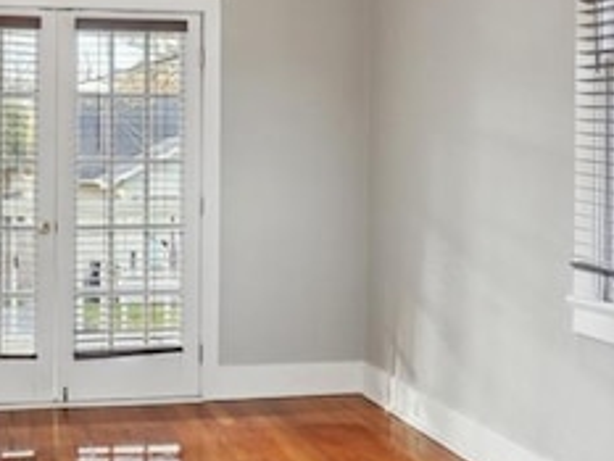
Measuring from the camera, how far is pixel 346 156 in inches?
179

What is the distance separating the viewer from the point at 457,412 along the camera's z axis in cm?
388

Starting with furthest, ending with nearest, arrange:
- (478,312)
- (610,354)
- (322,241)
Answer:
(322,241) > (478,312) > (610,354)

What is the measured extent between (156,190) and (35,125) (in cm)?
72

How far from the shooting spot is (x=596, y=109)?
305 centimetres

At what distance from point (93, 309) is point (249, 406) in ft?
3.11

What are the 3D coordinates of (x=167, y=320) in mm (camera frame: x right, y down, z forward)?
(-744, 474, 4260)

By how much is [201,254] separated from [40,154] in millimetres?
1000

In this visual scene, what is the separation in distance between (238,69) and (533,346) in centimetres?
195

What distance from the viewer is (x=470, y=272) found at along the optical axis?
3.78 m

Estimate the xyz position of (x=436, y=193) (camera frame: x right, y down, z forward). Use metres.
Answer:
(0.56, -0.18, 3.99)

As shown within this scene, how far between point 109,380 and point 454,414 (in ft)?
5.43

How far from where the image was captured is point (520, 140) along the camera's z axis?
3.42 meters

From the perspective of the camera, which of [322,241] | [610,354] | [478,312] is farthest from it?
[322,241]

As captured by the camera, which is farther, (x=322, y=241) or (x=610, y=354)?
(x=322, y=241)

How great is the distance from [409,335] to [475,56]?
1409mm

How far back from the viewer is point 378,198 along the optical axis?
452 cm

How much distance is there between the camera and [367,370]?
15.2 ft

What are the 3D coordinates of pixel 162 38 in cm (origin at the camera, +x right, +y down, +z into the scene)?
(-75, -101, 412)

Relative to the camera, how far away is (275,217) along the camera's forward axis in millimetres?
4425

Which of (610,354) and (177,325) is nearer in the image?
(610,354)

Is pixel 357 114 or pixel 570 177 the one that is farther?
pixel 357 114

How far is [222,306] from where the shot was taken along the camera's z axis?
436 centimetres
